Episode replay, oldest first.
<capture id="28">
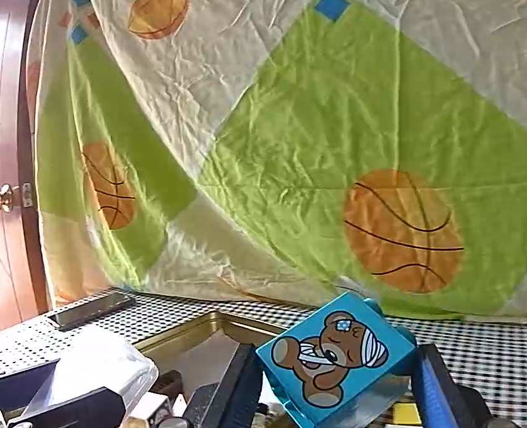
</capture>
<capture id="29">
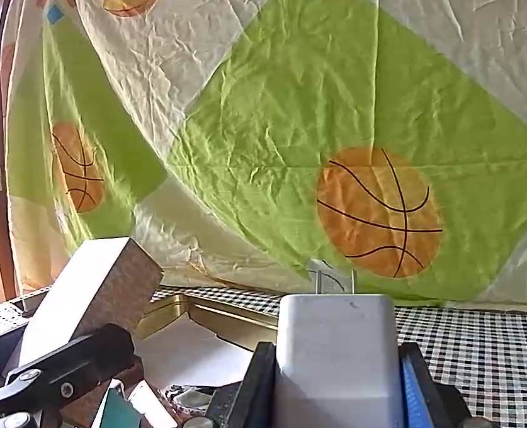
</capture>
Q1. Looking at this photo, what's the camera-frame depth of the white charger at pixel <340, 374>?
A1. 97 mm

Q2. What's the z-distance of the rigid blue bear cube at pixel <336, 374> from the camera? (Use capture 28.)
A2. 98 mm

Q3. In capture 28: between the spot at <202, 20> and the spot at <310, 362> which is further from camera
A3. The spot at <202, 20>

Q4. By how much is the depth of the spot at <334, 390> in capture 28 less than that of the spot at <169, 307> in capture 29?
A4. 314 mm

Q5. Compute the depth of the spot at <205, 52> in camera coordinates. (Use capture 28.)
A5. 548 mm

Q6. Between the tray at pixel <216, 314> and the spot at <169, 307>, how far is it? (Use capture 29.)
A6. 57 mm

